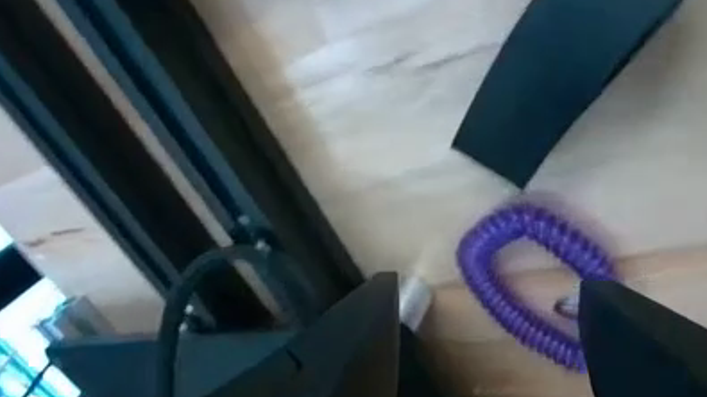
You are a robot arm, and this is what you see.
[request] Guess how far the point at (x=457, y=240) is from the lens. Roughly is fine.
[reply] ~17 cm
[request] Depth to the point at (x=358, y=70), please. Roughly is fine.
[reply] ~15 cm
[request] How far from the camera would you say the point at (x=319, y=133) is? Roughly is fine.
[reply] ~17 cm
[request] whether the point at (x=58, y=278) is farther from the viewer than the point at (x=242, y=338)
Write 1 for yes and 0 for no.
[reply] 1
